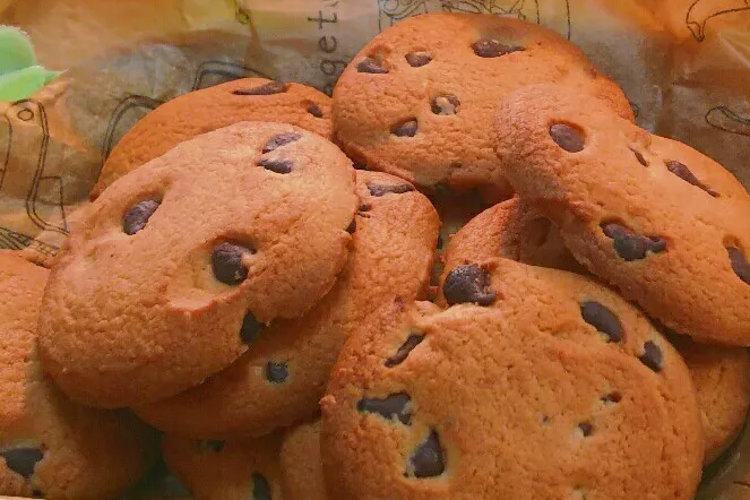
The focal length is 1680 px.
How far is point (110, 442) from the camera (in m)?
0.259
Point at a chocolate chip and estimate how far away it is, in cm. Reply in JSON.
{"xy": [631, 242], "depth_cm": 24.9}
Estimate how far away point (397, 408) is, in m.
0.241
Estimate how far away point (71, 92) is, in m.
0.294
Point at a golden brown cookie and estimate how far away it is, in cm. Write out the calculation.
Pixel: (515, 439)
Endpoints: (321, 442), (701, 436)
Apparent size = √((701 − 321)² + (442 − 436)²) = 380 px
Actual size ≈ 5.5 cm
Depth = focal length × actual size / apparent size = 1680 × 5.5 / 380 = 24.3 cm
